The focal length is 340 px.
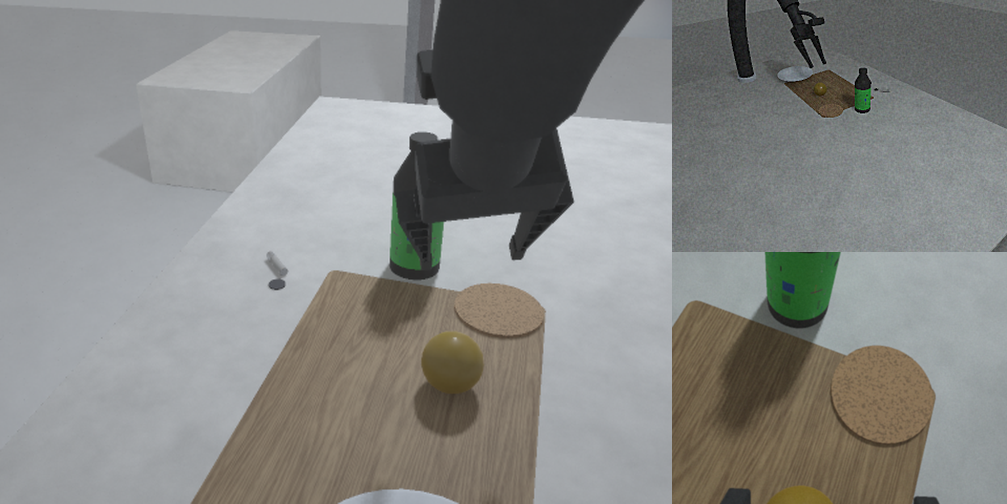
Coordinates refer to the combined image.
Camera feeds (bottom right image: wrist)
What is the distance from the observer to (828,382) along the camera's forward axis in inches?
12.30

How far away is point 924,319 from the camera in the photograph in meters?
0.360

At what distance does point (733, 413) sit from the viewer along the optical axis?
0.287 metres

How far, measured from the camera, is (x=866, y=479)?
0.283 m

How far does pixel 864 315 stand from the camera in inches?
13.77

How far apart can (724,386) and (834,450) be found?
0.111 m

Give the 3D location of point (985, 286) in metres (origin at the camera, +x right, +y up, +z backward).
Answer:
(0.164, 0.103, -0.393)

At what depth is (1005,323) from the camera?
1.230 feet

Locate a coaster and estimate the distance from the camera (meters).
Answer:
[881, 394], 0.312 meters

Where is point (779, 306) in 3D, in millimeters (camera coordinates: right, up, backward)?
(-54, 64, -307)

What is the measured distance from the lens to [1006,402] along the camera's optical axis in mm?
336

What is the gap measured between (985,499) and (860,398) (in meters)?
0.135

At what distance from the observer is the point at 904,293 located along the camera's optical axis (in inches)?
14.54

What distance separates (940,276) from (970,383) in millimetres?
129
